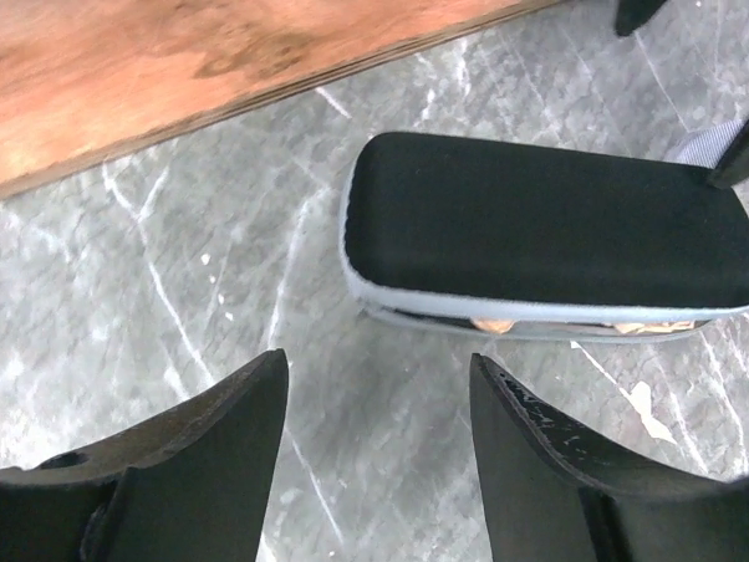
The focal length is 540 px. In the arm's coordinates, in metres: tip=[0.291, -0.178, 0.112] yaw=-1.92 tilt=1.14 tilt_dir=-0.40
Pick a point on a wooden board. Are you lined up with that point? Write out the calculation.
Wooden board: at (29, 87)
Where the gripper would land if lowered vertically: (359, 394)
Error right in the picture ≈ -0.156 m
Error up in the picture ≈ 0.134 m
Picture right, in the arm's axes = (cos(yaw), sin(yaw)) = (cos(-1.92), sin(-1.92)) = (-0.342, -0.940)
Picture up, in the arm's axes = (-sin(yaw), cos(yaw)) = (0.940, -0.342)
Move = error right × picture right + error up × picture up = -0.156 × (-0.342, -0.940) + 0.134 × (0.940, -0.342) = (0.179, 0.101) m
Target = tip + move = (0.291, -0.178) + (0.179, 0.101) = (0.470, -0.077) m
Distance to move = √(0.179² + 0.101²) = 0.206 m
Lined up (within 0.02 m)? 0.206 ≥ 0.02, so no
